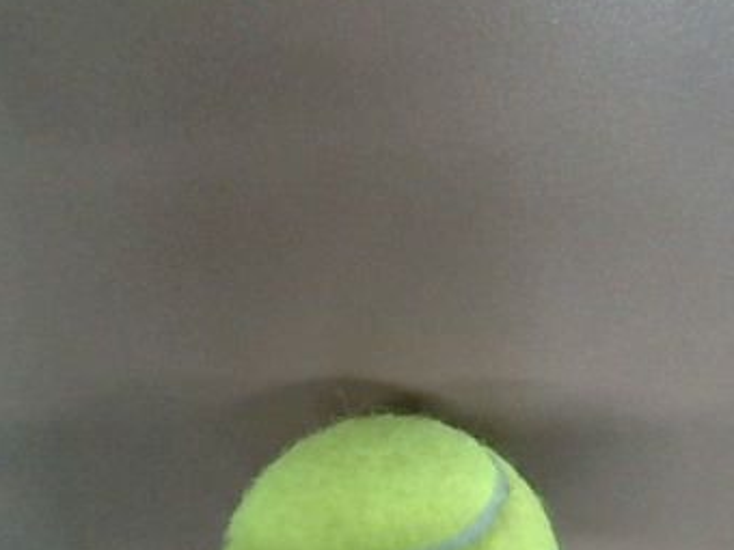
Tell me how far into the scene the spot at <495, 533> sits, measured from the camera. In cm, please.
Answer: Around 14.2 centimeters.
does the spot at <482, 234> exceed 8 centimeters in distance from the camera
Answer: Yep
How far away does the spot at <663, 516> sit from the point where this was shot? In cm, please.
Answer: About 18.6 centimeters.
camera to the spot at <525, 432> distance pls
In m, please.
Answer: Maybe 0.180 meters.
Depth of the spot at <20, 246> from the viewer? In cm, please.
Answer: About 17.1 centimeters.
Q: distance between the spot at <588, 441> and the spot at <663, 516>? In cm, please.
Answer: I get 2.8 centimeters.
